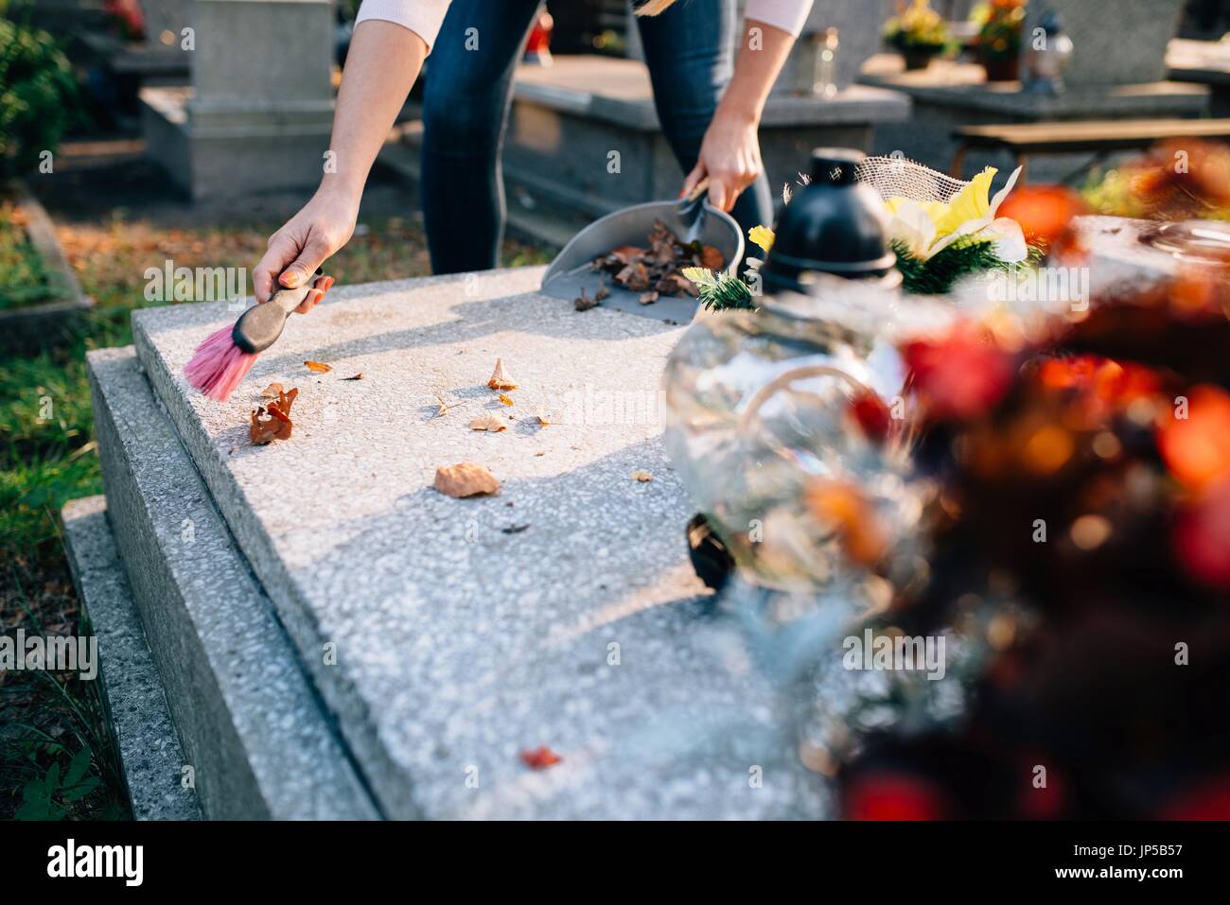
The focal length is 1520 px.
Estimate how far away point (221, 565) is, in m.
1.32
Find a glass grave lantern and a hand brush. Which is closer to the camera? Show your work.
Glass grave lantern: at (804, 400), depth ~ 106.5 cm
Hand brush: at (245, 340), depth ~ 142.5 cm
Compare the depths: 106.5 < 142.5
Closer to the camera: glass grave lantern
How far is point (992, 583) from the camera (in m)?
0.89
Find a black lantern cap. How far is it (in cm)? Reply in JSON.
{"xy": [831, 226], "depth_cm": 107.9}
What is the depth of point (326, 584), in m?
1.20
